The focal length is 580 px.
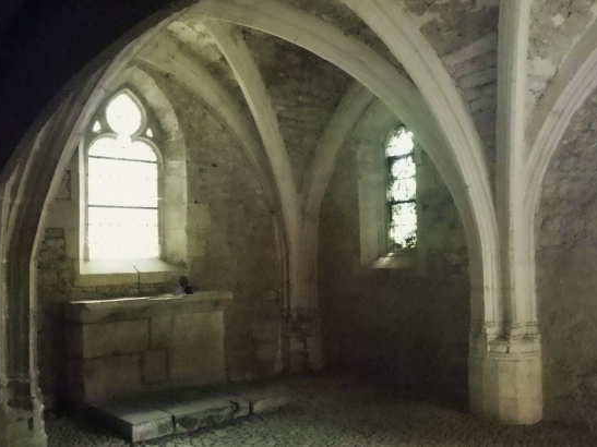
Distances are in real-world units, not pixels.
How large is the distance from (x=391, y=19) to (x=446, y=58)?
1.80ft

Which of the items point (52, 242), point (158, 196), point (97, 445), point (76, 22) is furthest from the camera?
point (158, 196)

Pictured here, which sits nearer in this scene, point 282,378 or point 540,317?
point 540,317

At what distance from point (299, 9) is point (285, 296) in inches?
130

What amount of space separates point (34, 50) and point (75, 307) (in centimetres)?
352

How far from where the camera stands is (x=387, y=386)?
6226mm

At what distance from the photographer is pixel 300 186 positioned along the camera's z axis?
6822 mm

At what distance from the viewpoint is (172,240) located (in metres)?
6.28

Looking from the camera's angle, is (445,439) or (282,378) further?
(282,378)

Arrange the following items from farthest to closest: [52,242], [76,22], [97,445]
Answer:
[52,242], [97,445], [76,22]

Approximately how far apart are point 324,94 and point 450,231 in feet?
6.78

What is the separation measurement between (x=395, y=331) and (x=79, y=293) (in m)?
3.24

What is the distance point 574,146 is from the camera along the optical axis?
15.4 ft

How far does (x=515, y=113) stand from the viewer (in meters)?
4.50

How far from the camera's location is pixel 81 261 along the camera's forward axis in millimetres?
5579

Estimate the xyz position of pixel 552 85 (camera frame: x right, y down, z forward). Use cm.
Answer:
(193, -105, 452)

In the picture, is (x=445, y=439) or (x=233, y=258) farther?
(x=233, y=258)

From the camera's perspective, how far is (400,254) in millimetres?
6361

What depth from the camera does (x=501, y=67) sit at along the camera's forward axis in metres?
4.43

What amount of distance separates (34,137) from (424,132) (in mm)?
3732

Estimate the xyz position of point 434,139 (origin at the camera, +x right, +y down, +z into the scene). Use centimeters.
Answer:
(120, -75, 520)

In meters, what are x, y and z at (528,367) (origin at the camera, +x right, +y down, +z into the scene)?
(1.85, 1.16, 4.76)

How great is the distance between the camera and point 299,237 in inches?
270
